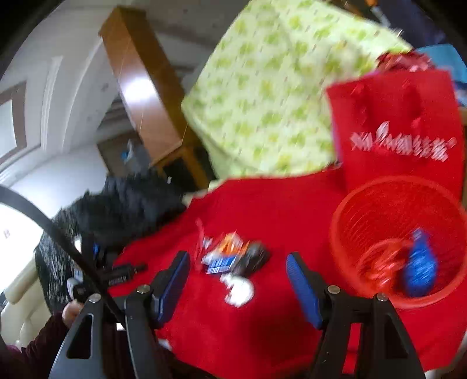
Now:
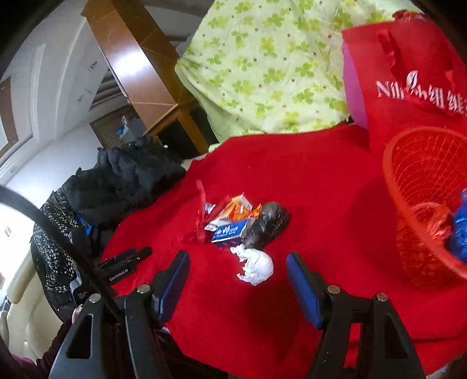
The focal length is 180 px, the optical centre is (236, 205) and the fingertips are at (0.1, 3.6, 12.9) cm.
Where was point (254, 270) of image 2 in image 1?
[239, 294]
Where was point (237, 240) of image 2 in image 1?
[227, 271]
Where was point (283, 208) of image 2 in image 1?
[265, 247]
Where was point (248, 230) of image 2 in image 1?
[236, 264]
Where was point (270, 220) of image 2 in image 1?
[253, 256]
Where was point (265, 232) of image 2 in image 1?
[248, 265]
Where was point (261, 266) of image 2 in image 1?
[244, 291]
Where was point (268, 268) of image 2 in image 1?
[250, 293]
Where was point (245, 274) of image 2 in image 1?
[231, 297]
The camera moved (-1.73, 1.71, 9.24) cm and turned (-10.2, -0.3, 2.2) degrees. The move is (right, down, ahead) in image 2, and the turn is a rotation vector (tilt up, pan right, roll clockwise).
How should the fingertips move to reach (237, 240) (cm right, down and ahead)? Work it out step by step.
Match in image 1: (227, 271)
Lens distortion: small
Corrected for the turn = (227, 271) rotated by (10.2, 0.3, -2.2) degrees = (230, 237)
Parallax in x = 230 - 237 = -7 px, too small to triangulate
Depth by eye ≈ 35.2 cm
Right of the camera = (x - centre x) * depth / focal length = (237 - 236) * 35.2 / 180 = 0.2 cm
Down from the camera = (y - centre y) * depth / focal length = (240 - 205) * 35.2 / 180 = 6.8 cm
Offset = (right, down, depth) - fingertips = (0.2, 6.8, 35.2) - (0.1, 3.6, 12.9) = (0.1, 3.2, 22.3) cm
If I closed now, would that point be between the fingertips? no
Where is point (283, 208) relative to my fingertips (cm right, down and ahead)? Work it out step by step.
Match in image 1: (265, 247)
Lens distortion: small
Corrected for the turn = (265, 247) rotated by (10.2, 0.3, -2.2) degrees = (266, 213)
Parallax in x = 266 - 283 = -17 px
Pixels from centre = 266 - 236 = 30 px
Depth = (focal length * move right - pixels from centre * move ahead) / parallax = (180 * (-1.73) - 30 * 9.24) / (-17) = (-311.4 - 277.2) / (-17) = -588.6 / (-17) = 34.6 cm
Right of the camera ≈ 9.3 cm
Down from the camera ≈ 0.6 cm
Offset = (right, down, depth) - fingertips = (9.3, 0.6, 34.6) - (0.1, 3.6, 12.9) = (9.2, -3.0, 21.7) cm
If I closed now, would that point be between the fingertips? no
